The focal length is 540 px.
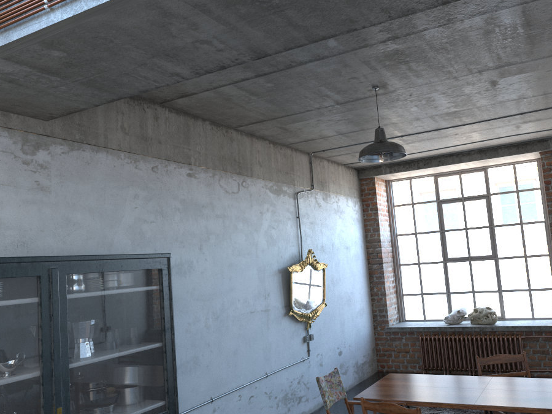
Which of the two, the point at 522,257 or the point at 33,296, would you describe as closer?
the point at 33,296

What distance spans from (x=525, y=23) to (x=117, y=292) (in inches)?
151

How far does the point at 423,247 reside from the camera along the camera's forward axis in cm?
1085

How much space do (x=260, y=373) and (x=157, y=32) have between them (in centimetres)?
488

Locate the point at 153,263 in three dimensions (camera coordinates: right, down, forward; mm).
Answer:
(-1007, 462, 4446)

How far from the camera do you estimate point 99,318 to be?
3.92 m

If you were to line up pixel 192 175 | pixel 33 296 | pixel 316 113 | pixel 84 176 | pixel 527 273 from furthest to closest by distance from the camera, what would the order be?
pixel 527 273
pixel 316 113
pixel 192 175
pixel 84 176
pixel 33 296

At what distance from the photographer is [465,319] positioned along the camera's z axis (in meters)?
9.97

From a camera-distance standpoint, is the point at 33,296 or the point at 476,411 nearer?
the point at 33,296

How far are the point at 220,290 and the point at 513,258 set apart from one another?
6.27m

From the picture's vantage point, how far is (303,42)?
3231 millimetres

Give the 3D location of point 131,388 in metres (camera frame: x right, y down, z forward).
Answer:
(-1.09, 1.37, 4.11)

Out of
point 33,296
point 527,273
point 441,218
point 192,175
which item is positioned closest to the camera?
point 33,296

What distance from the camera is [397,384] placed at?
17.3ft

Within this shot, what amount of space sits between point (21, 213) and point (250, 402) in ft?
12.1

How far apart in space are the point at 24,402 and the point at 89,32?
2.25 m

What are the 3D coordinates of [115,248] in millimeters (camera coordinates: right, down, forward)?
(-1451, 370, 4889)

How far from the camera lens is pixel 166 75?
3597mm

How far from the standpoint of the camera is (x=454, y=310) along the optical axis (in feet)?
33.0

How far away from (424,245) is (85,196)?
7.74m

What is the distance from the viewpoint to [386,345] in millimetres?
10307

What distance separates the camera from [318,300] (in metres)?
8.31

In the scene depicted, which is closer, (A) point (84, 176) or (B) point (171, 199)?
(A) point (84, 176)
